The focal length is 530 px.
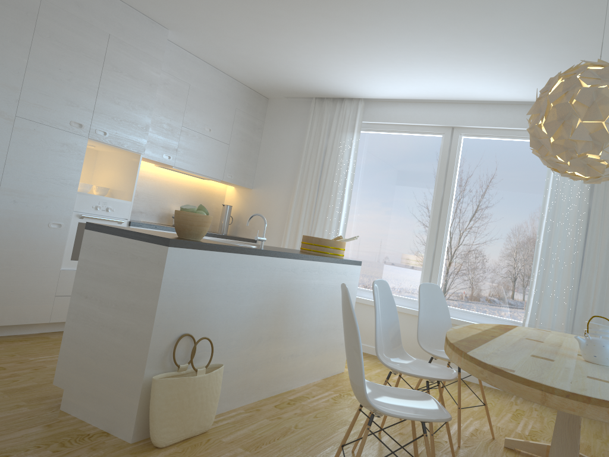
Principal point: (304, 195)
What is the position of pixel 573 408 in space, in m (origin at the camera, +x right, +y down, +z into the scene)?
(0.84, 0.66, 1.64)

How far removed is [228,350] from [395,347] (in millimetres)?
970

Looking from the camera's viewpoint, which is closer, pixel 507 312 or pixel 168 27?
pixel 168 27

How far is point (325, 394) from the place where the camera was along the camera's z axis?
3.72 metres

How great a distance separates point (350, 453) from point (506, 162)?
11.3ft

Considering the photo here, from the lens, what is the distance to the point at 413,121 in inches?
222

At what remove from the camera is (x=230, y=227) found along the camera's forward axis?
656cm

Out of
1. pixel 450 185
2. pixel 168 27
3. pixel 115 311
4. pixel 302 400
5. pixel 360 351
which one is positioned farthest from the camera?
pixel 450 185

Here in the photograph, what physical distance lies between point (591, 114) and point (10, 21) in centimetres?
356

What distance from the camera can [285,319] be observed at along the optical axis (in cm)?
352

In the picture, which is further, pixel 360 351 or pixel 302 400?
pixel 302 400

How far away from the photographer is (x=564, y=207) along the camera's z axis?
474 cm

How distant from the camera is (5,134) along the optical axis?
3.56 metres

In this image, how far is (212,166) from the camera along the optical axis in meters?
5.79

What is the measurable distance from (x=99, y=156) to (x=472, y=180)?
3643 mm

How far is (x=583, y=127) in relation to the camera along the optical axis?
98.5 inches

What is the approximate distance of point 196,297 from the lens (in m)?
2.70

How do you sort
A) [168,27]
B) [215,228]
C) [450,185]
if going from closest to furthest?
[168,27] → [450,185] → [215,228]

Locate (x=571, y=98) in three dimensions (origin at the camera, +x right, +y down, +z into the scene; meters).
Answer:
(1.29, -0.47, 2.55)

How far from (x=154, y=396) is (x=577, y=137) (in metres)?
2.31

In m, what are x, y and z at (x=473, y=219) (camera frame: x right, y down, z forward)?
(1.69, 0.24, 5.27)

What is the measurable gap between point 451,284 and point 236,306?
9.65ft

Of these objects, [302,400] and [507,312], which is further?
[507,312]
